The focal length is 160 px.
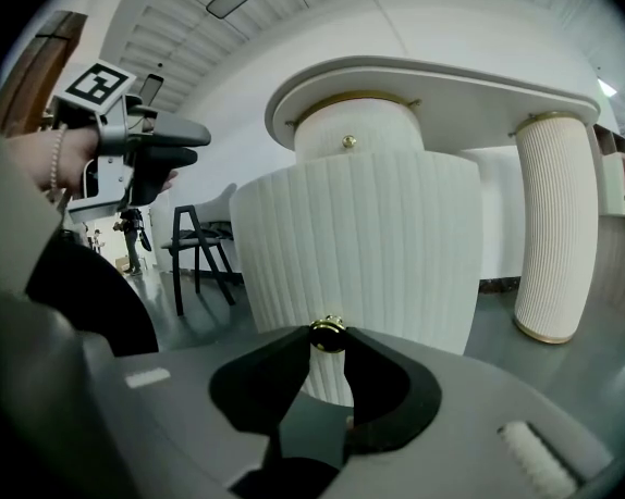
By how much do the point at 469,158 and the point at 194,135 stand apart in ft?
3.340

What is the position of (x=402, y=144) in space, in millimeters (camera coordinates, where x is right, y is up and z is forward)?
(184, 222, 277)

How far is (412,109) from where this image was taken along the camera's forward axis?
299 mm

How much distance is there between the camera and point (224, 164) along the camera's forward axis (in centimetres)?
120.7

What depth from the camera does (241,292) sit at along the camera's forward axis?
3.591ft

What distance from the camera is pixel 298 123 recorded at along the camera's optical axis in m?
0.376

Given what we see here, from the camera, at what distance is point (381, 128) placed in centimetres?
27.0

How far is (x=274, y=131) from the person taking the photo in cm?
41.4

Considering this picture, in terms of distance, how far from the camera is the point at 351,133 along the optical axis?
28.1 centimetres

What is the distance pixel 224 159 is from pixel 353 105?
1.322 m

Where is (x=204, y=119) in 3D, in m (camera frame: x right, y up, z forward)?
(-1.157, 1.341, 1.285)

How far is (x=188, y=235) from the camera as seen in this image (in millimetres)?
871

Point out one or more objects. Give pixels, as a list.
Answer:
- curved tabletop (445, 86)
- small brass knob (328, 329)

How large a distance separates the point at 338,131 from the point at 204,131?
24.7 centimetres
